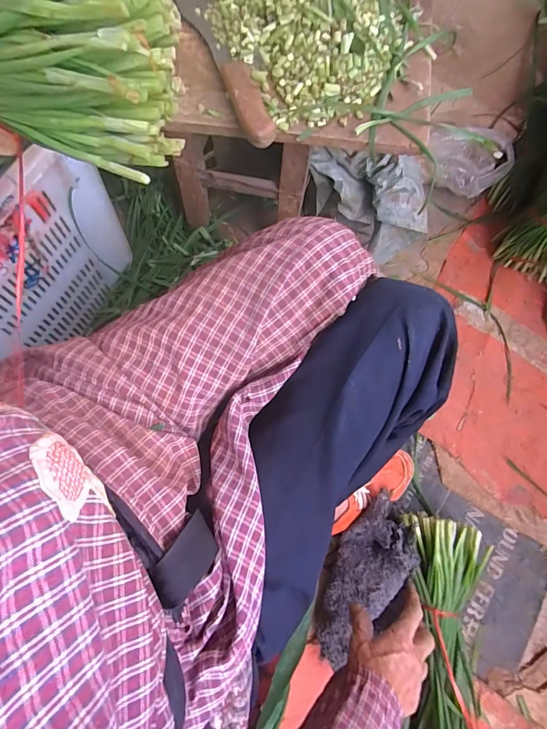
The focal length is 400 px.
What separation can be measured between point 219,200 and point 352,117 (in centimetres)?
52.3

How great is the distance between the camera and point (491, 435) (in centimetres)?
76.1

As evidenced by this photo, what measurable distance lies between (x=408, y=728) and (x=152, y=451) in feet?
1.825

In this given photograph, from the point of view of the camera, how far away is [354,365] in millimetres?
329

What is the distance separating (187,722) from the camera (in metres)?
0.287

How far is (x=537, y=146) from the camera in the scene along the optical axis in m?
0.809

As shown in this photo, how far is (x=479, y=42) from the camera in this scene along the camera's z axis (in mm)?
728

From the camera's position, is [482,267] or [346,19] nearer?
[346,19]

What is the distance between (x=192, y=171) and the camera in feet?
2.275

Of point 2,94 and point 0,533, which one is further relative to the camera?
point 2,94

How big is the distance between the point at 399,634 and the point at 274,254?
1.373 feet

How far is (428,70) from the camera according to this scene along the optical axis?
1.672 feet

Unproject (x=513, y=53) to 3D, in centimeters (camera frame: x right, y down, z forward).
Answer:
(42.2, -54.5, 70.0)

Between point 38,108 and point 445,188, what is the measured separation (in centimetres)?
90.4

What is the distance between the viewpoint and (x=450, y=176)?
859 mm

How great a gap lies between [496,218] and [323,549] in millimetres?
909

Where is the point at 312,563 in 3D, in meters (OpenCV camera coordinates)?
(0.033, 0.166, 0.333)

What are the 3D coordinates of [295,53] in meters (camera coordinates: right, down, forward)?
(0.026, -0.375, 0.481)

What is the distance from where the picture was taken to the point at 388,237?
752mm

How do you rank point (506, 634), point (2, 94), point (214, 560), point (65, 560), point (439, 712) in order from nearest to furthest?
point (65, 560) → point (2, 94) → point (214, 560) → point (439, 712) → point (506, 634)

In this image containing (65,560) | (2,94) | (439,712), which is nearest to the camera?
(65,560)

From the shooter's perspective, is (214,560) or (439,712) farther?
(439,712)

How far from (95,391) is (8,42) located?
0.239 meters
